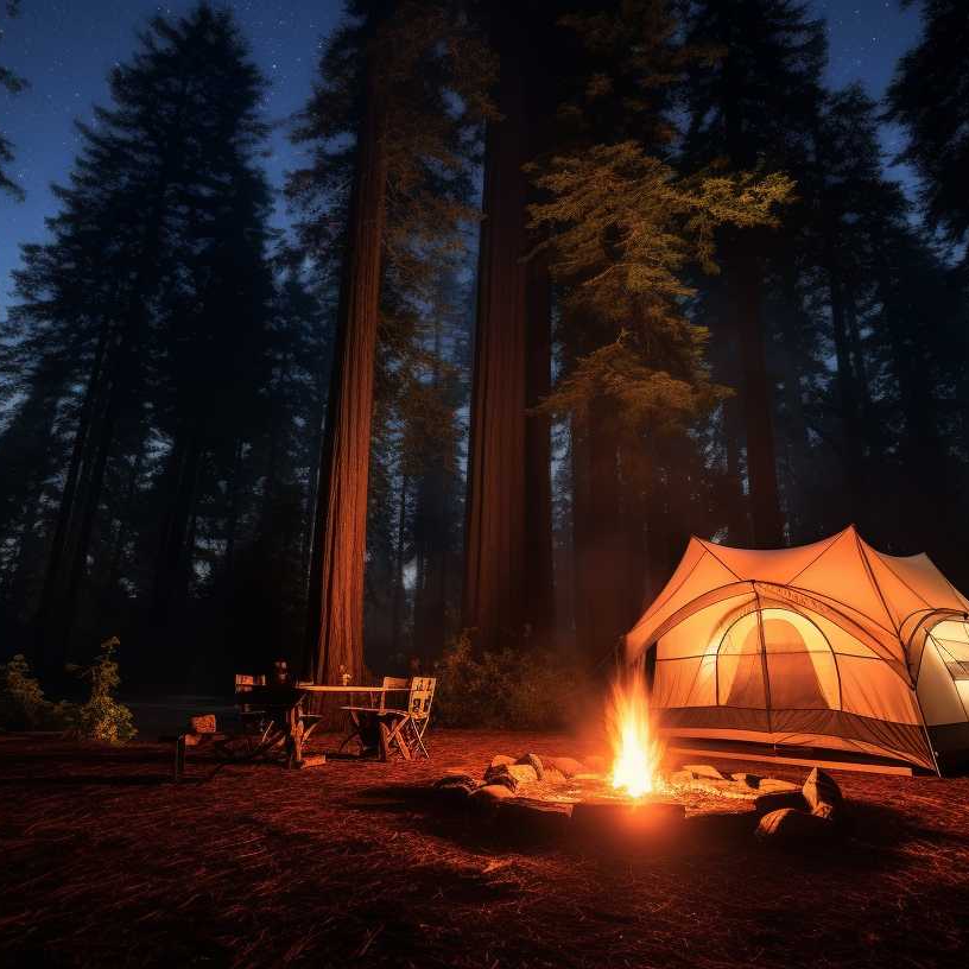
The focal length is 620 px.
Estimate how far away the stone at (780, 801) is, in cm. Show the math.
Edges: (753, 806), (804, 798)
Real size ≈ 35.8 cm
Size in the image = √((804 − 753)² + (806 − 798)²) = 52 px
Distance from the camera = focal length × real size / size in the image = 620 × 35.8 / 52 = 426.8 cm
